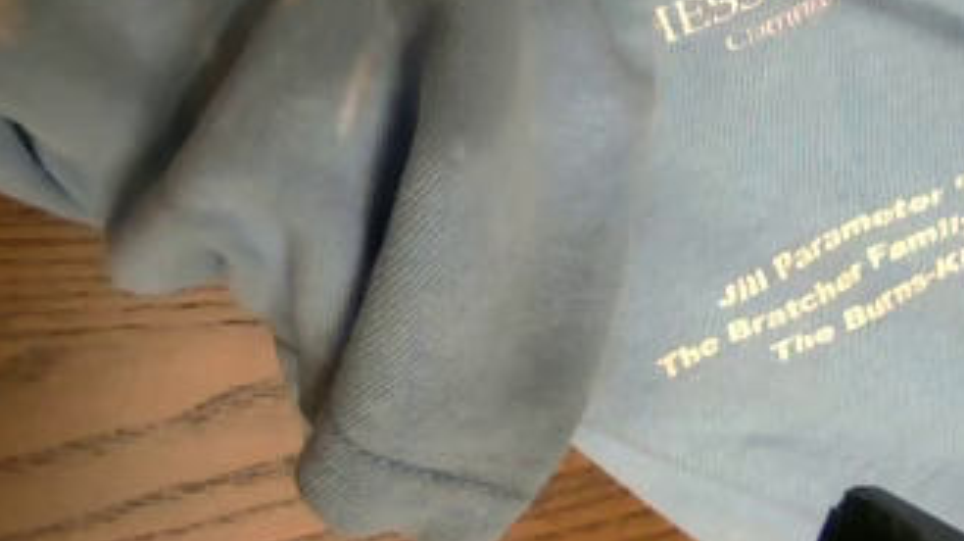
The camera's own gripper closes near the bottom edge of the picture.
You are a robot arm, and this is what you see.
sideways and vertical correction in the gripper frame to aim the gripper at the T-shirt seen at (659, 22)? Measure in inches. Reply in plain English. Aligning the claw with the T-shirt seen at (659, 22) in gripper coordinates takes 1.8 inches right and 1.1 inches up.
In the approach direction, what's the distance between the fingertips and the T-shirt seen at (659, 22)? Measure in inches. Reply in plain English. The approach-axis offset between the TCP and the T-shirt seen at (659, 22) is 3.0 inches.
